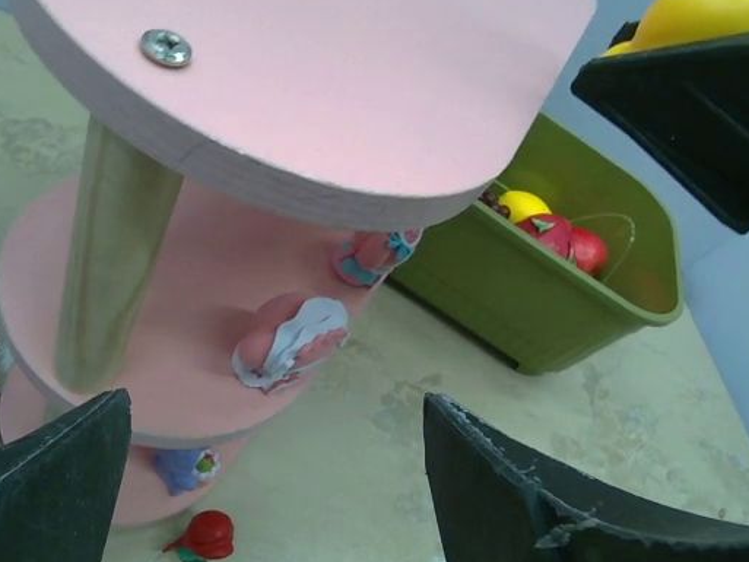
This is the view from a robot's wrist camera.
The width across the pink toy at [298, 330] works out to 3.6 centimetres.
Of the pink toy at [298, 330] and the pink board at [356, 94], nearest the camera position is the pink board.
